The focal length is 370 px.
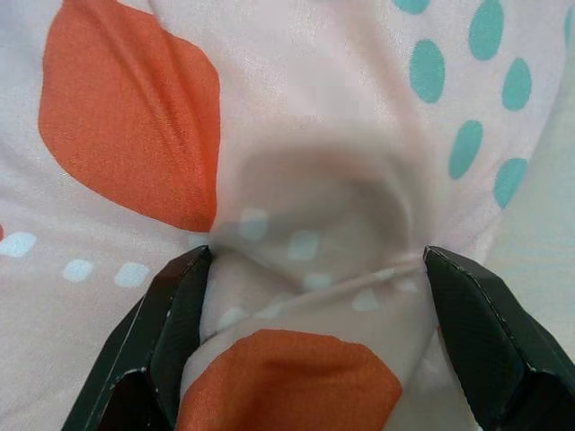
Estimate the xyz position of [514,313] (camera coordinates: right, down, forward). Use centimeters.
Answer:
(4.7, 2.1, 7.4)

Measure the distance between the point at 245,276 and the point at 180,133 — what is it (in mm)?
40

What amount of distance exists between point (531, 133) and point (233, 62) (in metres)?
0.09

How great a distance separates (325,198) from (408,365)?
0.150ft

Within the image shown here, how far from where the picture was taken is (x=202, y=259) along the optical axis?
97 millimetres

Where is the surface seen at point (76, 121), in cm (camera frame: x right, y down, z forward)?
(-5.3, -2.3, 9.2)

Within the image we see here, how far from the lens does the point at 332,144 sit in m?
0.09

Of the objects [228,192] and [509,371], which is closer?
[509,371]

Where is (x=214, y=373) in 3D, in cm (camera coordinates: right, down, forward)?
(-1.4, 3.2, 7.2)

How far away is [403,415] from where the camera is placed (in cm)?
7.4

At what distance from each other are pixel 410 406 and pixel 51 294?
9.0 cm

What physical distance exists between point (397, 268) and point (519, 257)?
1.49 inches

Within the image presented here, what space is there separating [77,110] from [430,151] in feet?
0.29

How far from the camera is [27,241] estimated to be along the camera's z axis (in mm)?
95

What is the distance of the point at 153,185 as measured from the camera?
0.308 feet

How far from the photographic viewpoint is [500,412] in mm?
71

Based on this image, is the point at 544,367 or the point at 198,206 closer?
the point at 544,367

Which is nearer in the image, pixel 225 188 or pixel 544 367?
pixel 544 367

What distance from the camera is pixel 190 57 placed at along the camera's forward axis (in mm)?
89

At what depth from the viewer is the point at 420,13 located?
0.265 ft

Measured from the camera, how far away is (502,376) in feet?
0.23
